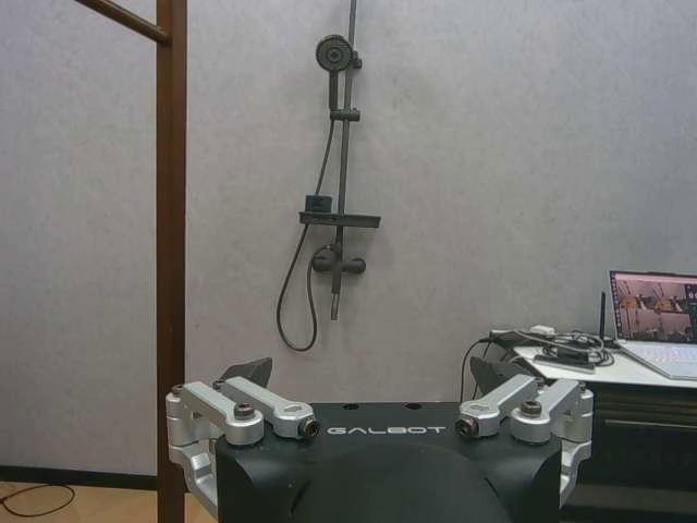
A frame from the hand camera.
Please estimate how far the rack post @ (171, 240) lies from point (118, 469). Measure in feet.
4.6ft

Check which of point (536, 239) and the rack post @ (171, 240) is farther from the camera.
point (536, 239)

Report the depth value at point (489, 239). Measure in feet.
5.2ft

